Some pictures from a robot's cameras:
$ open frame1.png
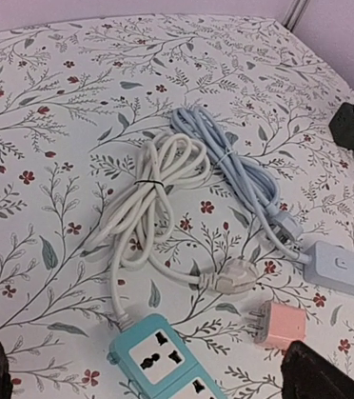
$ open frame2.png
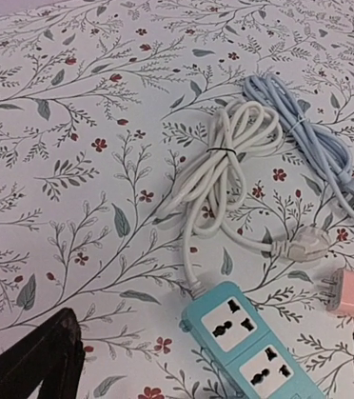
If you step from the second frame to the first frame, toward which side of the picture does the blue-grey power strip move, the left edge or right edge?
left edge

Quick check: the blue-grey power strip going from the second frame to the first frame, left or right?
left

